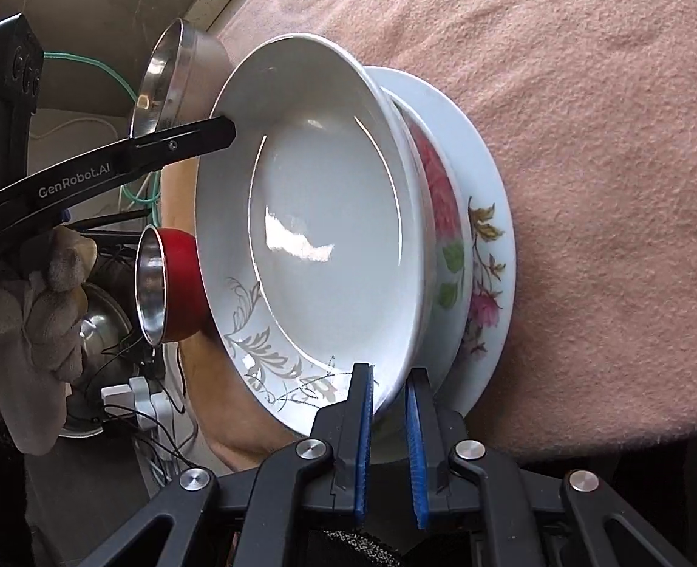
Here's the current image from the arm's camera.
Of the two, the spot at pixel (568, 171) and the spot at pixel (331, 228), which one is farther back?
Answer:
The spot at pixel (331, 228).
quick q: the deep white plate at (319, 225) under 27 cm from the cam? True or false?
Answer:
True.
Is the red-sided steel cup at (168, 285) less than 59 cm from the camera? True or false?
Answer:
True.
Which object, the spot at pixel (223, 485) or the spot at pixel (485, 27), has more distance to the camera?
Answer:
The spot at pixel (485, 27).
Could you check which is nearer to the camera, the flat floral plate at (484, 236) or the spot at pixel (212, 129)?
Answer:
The flat floral plate at (484, 236).
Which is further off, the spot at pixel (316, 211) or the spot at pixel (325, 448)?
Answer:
The spot at pixel (316, 211).
